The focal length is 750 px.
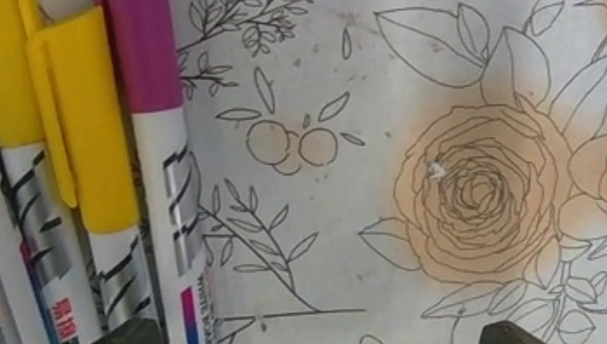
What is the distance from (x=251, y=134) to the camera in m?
0.158

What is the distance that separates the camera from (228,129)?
0.518 ft

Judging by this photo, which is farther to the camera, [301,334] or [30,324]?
[301,334]

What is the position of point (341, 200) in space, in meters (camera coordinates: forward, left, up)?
(0.163, -0.008, -0.006)

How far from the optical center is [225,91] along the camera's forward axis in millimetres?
156

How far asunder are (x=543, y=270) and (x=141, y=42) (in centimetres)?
10.0

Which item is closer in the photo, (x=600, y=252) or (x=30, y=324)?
(x=30, y=324)

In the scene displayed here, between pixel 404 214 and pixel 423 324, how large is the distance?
2.7cm

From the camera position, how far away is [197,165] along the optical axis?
15.9 centimetres

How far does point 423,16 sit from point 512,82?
0.024 m

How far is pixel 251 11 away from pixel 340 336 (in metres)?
0.073

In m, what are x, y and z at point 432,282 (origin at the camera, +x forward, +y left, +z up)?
(0.168, -0.029, -0.025)

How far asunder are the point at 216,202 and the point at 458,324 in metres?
0.062

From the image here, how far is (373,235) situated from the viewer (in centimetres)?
16.5

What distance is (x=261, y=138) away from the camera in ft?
0.520

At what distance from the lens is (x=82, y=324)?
6.05 inches

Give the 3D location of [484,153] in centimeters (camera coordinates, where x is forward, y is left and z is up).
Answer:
(16.3, -3.9, 0.4)

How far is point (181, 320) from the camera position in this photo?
15.5 cm

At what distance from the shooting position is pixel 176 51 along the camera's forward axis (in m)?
0.154
